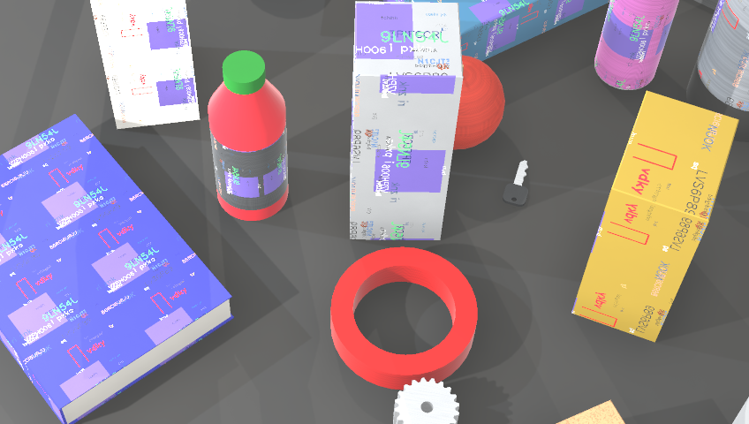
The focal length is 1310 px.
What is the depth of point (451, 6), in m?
0.902
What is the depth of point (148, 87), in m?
1.048
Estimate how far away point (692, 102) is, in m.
1.110
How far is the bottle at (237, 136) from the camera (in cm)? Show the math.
Actual size ≈ 5.5 cm
Edges: (211, 139), (285, 132)
Size in the image = √((285 − 211)² + (139 − 132)²) = 74 px
Distance = focal length × actual size / size in the image = 1310 × 5.5 / 74 = 97.4 cm
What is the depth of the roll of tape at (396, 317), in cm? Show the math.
Actual size ≈ 10.7 cm
Edges: (330, 312), (475, 324)
Size in the image = √((475 − 330)² + (324 − 312)²) = 145 px
Distance = focal length × actual size / size in the image = 1310 × 10.7 / 145 = 96.7 cm
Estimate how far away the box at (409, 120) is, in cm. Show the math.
Actual size ≈ 7.2 cm
Edges: (352, 119), (456, 122)
Size in the image = √((456 − 352)² + (122 − 119)²) = 104 px
Distance = focal length × actual size / size in the image = 1310 × 7.2 / 104 = 90.7 cm
